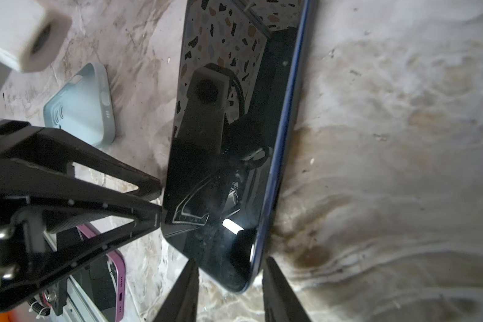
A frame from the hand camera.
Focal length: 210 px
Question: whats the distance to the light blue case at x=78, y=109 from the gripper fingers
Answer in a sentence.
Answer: The light blue case at x=78, y=109 is located 23.3 cm from the end effector's fingertips.

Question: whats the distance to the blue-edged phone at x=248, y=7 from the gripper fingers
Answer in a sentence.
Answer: The blue-edged phone at x=248, y=7 is located 11.6 cm from the end effector's fingertips.

